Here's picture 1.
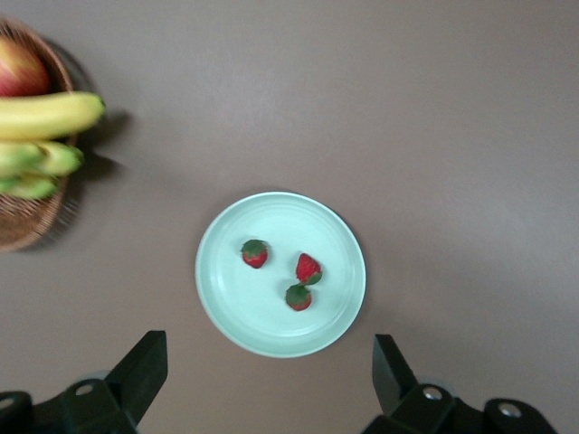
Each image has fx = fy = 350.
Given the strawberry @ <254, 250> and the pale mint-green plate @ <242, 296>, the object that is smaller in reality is the strawberry.
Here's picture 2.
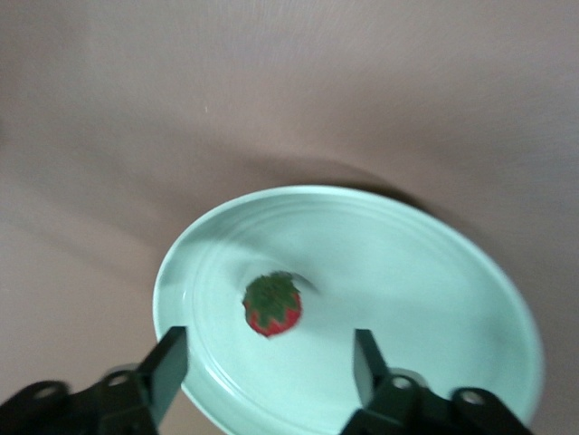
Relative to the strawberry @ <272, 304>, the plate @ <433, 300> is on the right in the image.
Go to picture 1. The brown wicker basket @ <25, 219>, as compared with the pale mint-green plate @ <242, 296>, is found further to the left in the image.
